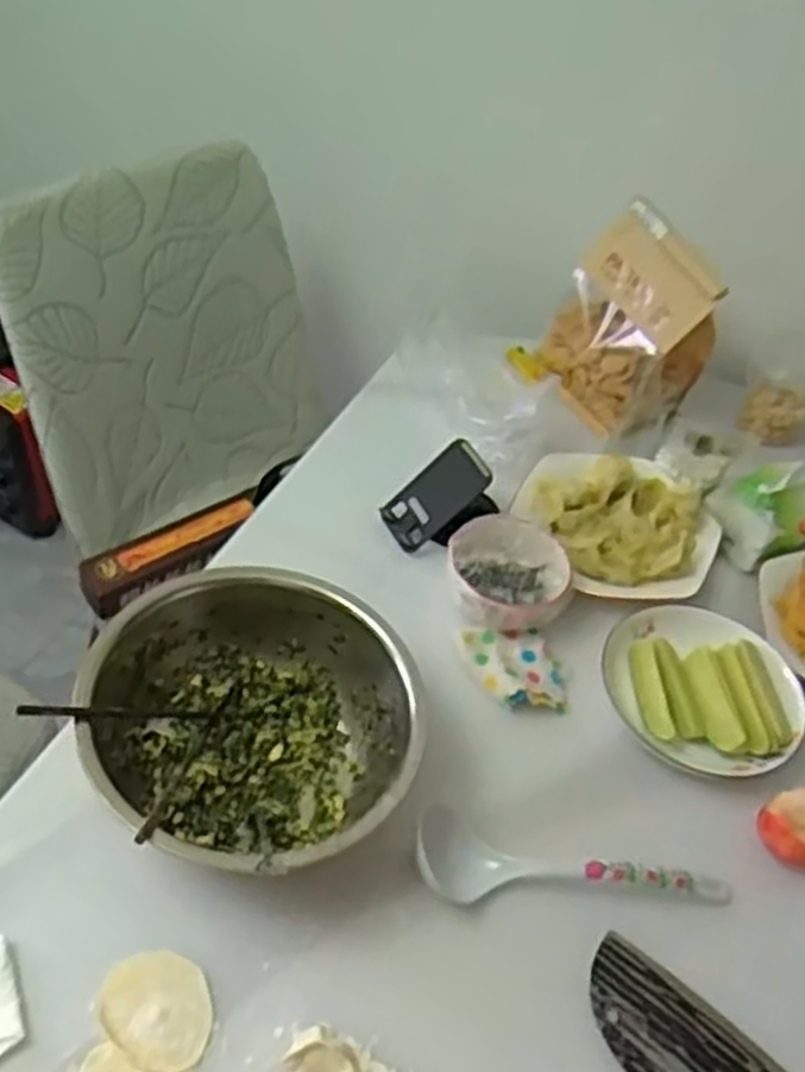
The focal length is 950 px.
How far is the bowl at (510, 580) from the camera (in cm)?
90.5
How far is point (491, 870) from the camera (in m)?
0.721
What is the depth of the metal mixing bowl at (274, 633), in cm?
75.6
